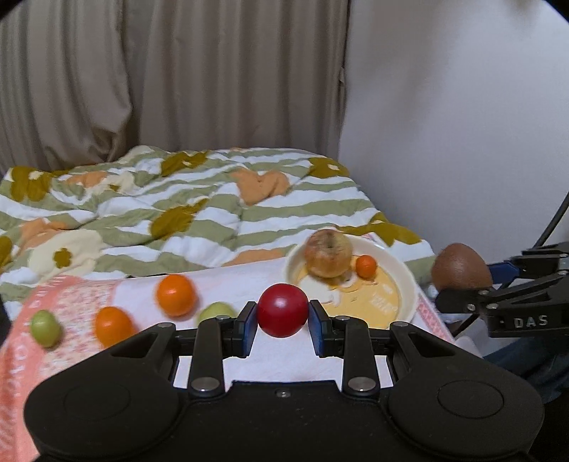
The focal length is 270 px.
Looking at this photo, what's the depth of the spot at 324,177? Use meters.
~1.060 metres
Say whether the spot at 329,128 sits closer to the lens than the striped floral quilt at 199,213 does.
No
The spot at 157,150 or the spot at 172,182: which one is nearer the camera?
The spot at 172,182
